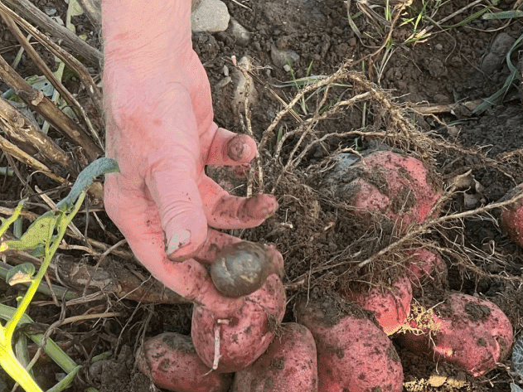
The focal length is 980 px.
Operator: How far does the potato covered in dirt at (386, 187) extend at its longest?
Robot: 7.2 cm
Operator: Could you estimate how far the small potato at (460, 333) is from the camera?
Robot: 61.1 cm
Operator: Tell me the actual length of the small potato at (460, 333).
Robot: 7.0 cm
